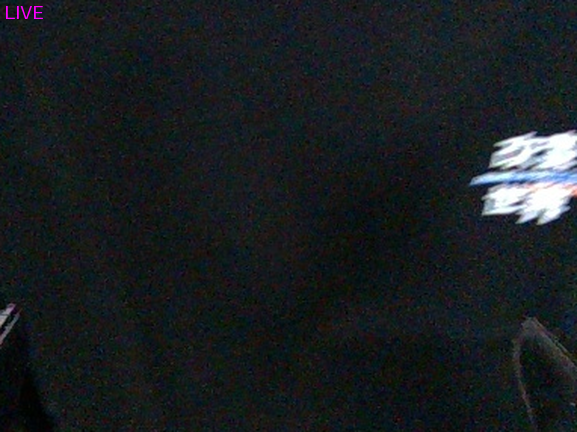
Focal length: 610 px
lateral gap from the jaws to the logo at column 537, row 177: 11.9 cm to the right.
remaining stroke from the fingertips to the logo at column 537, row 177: 13.5 cm.
